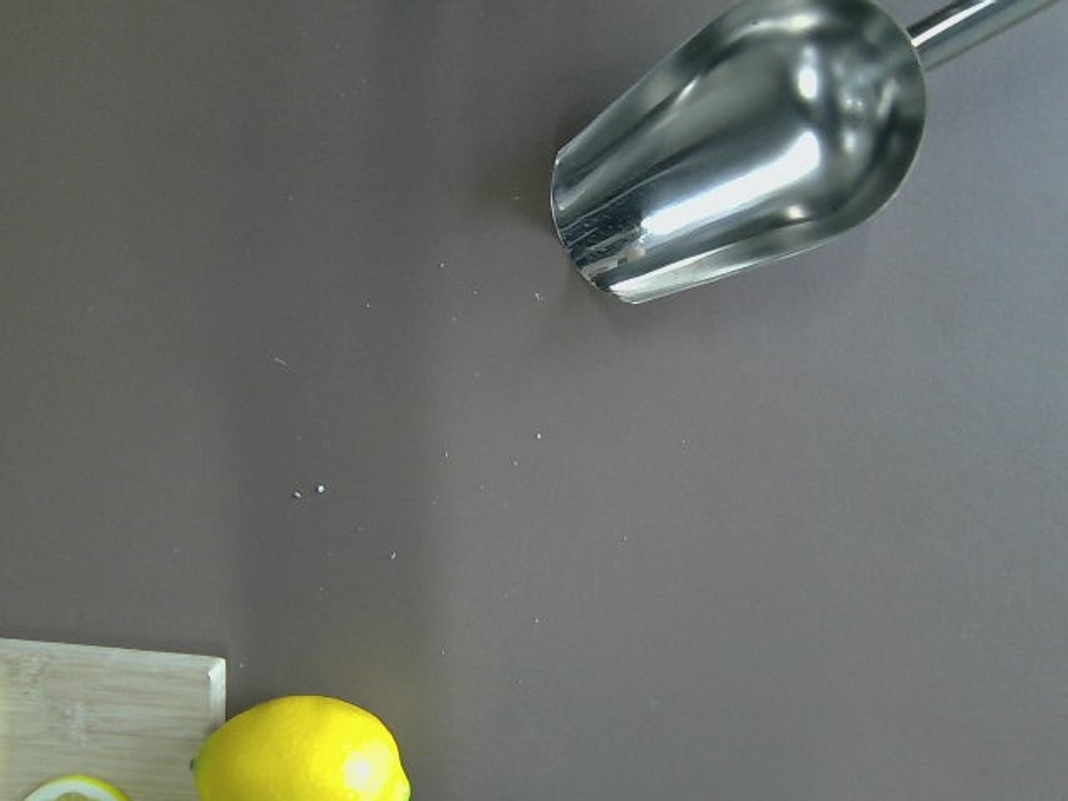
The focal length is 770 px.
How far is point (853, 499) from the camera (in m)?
0.354
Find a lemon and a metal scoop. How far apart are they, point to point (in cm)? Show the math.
Lemon: at (297, 746), depth ≈ 32.1 cm
Metal scoop: at (773, 132), depth ≈ 30.9 cm
Gap in the image plane ≈ 31.8 cm
Depth gap = 32.1 − 30.9 = 1.2 cm
Straight-line distance = √(gap in the image plane² + depth gap²) = √(31.8² + 1.2²) = 31.8 cm
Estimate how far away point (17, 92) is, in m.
0.334
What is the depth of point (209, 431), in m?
0.352
